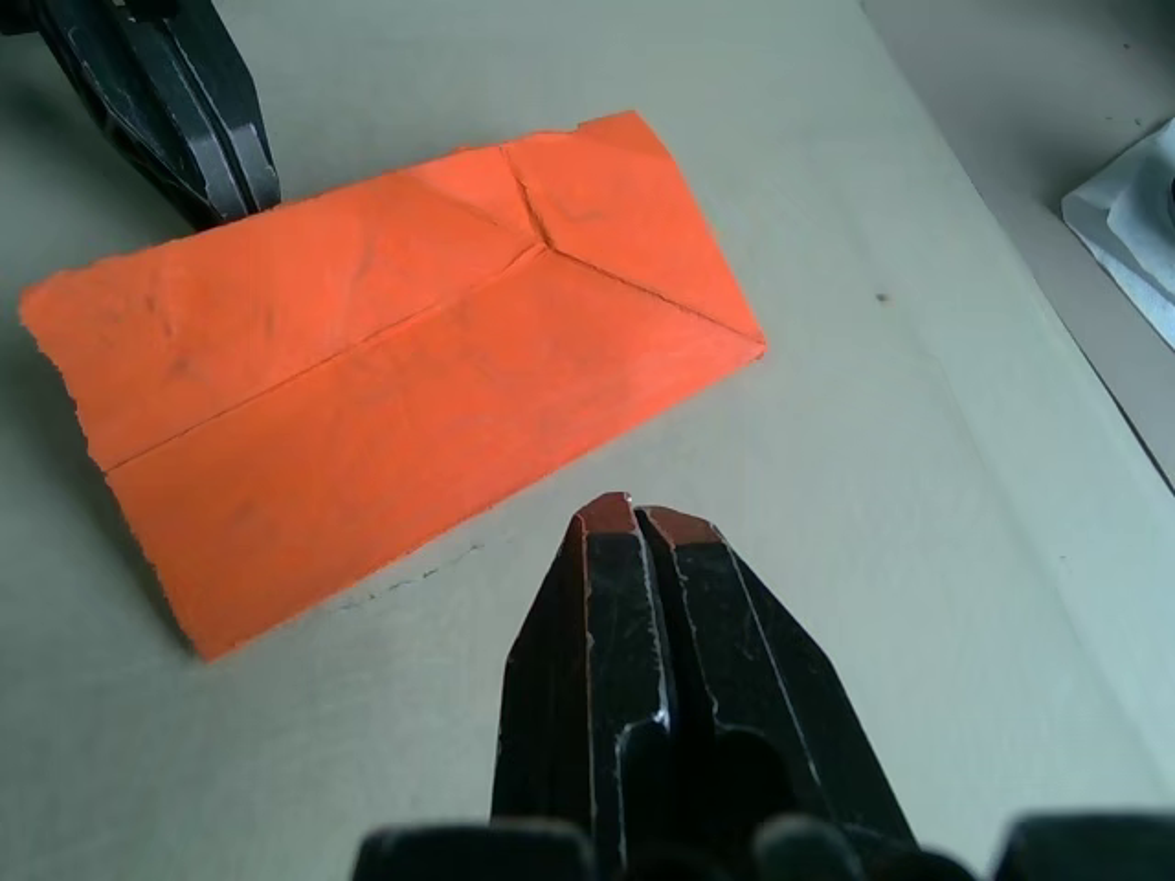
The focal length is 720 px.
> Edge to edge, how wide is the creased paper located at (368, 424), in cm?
Best guess: 7.9cm.
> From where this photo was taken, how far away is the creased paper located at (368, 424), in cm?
Around 15.2cm.
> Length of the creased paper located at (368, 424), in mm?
Roughly 152mm at its longest.
